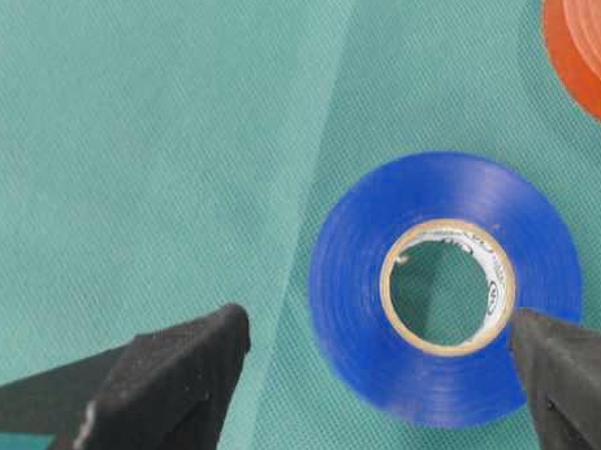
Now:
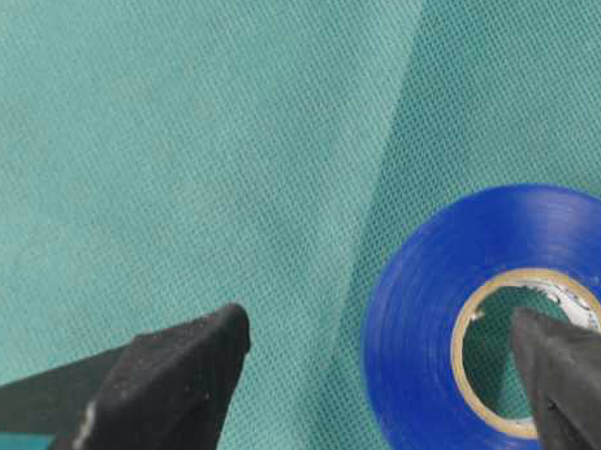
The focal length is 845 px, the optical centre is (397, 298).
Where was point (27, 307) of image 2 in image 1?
[27, 267]
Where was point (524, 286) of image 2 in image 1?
[440, 235]
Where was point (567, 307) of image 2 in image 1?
[475, 252]
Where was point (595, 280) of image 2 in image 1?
[496, 227]
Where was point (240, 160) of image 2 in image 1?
[202, 142]
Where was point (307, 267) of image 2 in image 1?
[261, 228]
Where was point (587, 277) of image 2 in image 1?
[490, 226]
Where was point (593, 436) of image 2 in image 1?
on the gripper
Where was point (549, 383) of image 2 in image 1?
on the gripper
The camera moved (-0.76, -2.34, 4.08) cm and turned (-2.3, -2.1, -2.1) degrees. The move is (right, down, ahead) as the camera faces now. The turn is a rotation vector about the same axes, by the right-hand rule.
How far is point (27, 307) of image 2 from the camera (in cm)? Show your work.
Match in image 1: (27, 267)
Lens distortion: small
Corrected for the turn = (27, 267) rotated by (2.3, 2.1, 2.1) degrees = (64, 221)
Disparity in y = 221 - 307 = -86 px
Pixels from centre = 221 - 298 = -77 px
Depth = (focal length * move down - pixels from centre * move ahead) / disparity = (845 * (-2.34) - (-77) * 4.08) / (-86) = (-1977.3 - (-314.16)) / (-86) = -1663.14 / (-86) = 19.3 cm
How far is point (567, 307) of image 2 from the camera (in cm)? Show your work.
Match in image 1: (475, 252)
Lens distortion: small
Corrected for the turn = (475, 252) rotated by (2.3, 2.1, 2.1) degrees = (509, 221)
Disparity in y = 221 - 307 = -86 px
Pixels from centre = 221 - 298 = -77 px
Depth = (focal length * move down - pixels from centre * move ahead) / disparity = (845 * (-2.34) - (-77) * 4.08) / (-86) = (-1977.3 - (-314.16)) / (-86) = -1663.14 / (-86) = 19.3 cm
